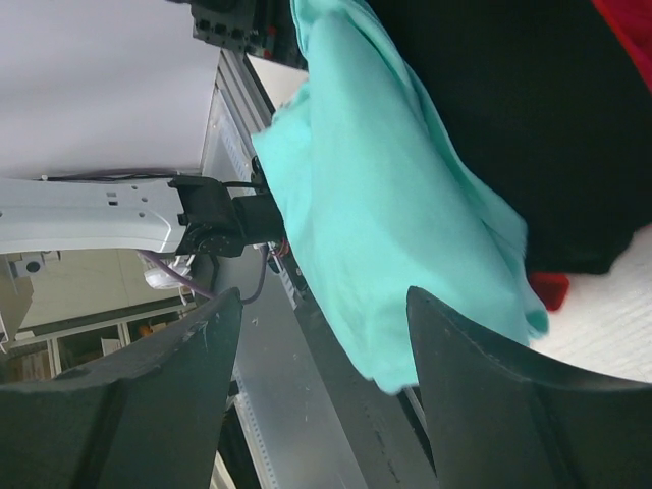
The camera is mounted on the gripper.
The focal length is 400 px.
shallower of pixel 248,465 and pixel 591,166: pixel 591,166
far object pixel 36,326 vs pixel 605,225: pixel 36,326
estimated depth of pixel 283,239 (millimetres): 523
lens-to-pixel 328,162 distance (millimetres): 235
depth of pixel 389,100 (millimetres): 210
